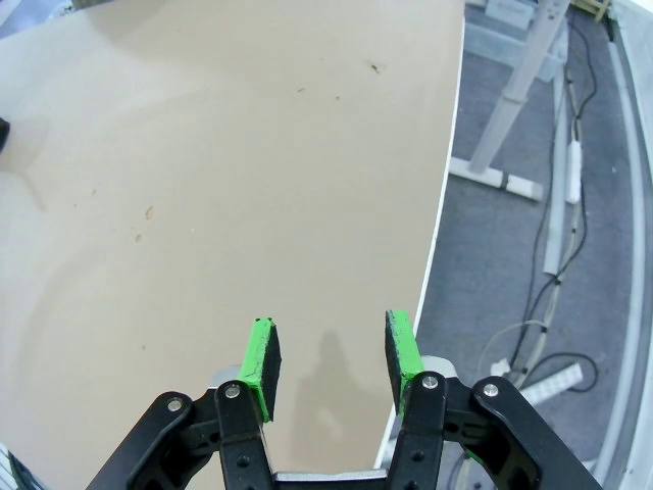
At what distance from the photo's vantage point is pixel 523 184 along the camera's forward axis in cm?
111.4

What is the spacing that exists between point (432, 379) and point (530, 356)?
1.111m

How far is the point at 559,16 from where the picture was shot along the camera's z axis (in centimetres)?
48.9

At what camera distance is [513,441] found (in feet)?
0.263

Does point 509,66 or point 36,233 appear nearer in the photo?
point 36,233

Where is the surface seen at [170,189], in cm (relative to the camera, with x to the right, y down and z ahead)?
(-12.9, -5.2, 28.5)

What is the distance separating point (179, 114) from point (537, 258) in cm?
113.5

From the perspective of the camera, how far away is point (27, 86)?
1.241ft

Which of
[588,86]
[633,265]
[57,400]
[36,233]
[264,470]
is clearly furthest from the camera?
[588,86]

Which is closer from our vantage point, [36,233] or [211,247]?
[211,247]

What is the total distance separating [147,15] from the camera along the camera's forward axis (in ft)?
1.203

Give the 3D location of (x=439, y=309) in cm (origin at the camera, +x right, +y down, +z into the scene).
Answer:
(34.0, 17.4, 108.0)

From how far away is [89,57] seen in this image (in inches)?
14.27

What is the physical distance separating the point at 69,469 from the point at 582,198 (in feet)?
4.924

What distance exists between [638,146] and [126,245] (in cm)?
178.0

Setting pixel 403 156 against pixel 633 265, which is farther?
pixel 633 265

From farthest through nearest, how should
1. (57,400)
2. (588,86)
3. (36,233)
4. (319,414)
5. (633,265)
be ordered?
(588,86) → (633,265) → (36,233) → (57,400) → (319,414)

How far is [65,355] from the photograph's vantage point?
10.18 inches

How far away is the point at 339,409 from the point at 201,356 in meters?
0.103

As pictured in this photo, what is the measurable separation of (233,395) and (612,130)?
1.721m

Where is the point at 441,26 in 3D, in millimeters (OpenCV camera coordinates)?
(111, -219, 301)

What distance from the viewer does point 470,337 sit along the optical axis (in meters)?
1.044

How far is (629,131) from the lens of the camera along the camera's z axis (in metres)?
1.156
